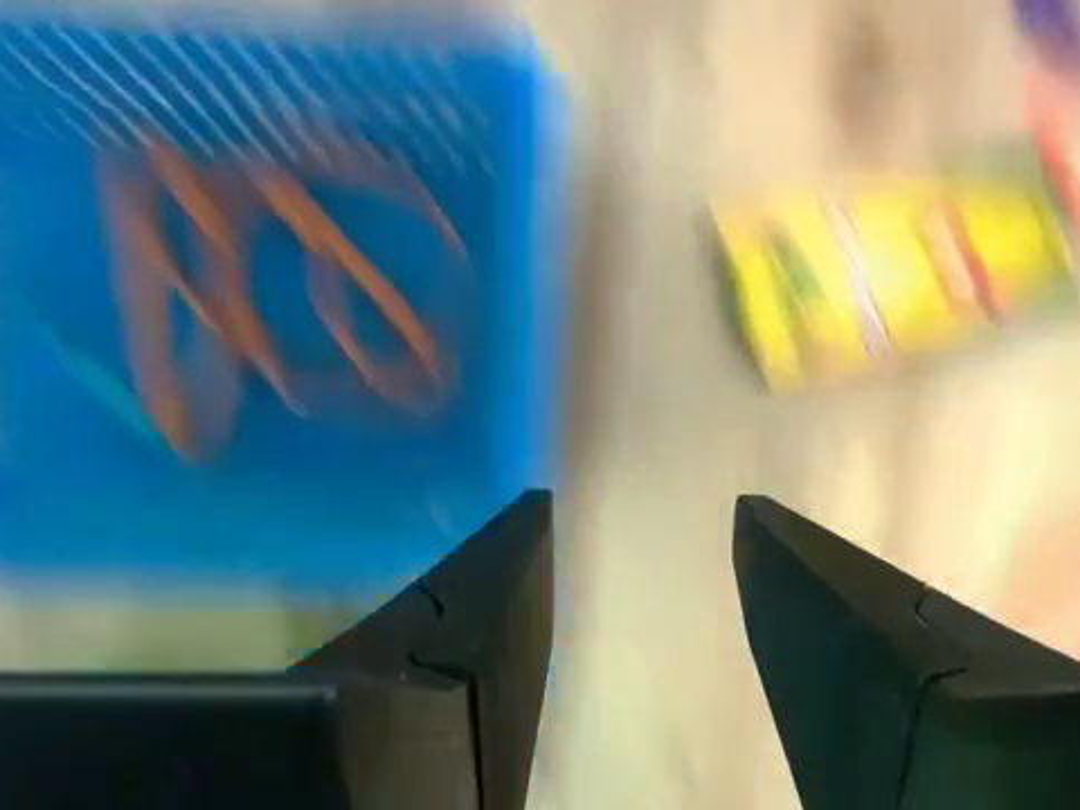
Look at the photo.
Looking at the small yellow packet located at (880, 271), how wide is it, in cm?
Roughly 5.2 cm.
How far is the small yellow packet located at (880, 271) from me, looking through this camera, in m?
Close to 0.200 m.
